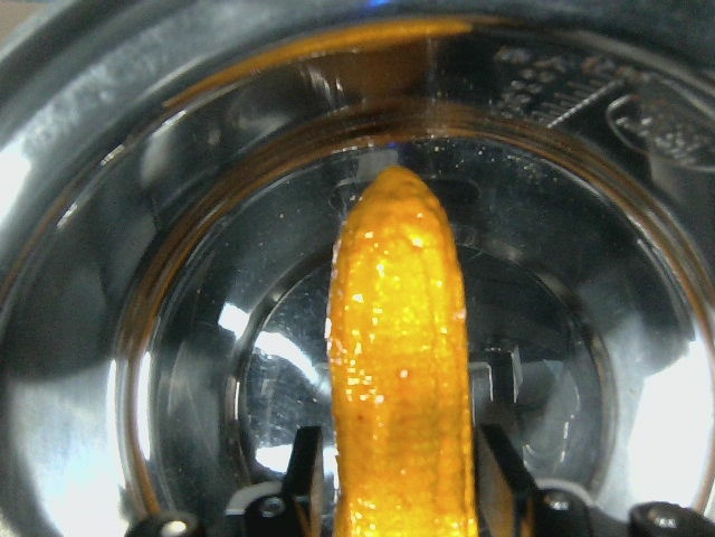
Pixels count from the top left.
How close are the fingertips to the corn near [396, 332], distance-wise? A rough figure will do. about 6 cm
